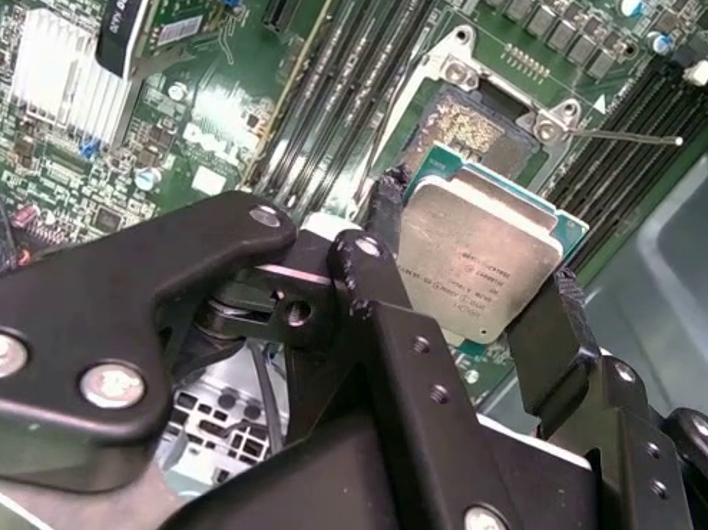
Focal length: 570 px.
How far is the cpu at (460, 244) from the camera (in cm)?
15.2
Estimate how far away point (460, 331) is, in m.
0.160
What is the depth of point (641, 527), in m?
0.077
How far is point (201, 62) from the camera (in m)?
0.238
